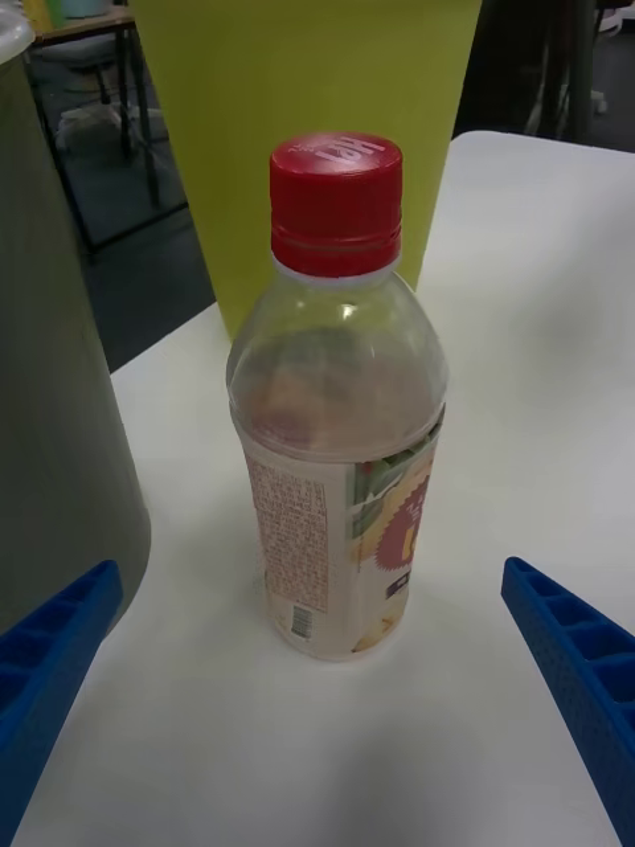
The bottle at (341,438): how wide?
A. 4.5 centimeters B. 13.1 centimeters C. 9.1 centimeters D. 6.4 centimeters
D
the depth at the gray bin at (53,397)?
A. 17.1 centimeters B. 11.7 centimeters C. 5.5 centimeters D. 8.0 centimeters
A
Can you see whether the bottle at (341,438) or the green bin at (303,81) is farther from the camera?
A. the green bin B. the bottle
A
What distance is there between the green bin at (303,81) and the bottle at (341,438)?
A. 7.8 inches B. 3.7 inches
A
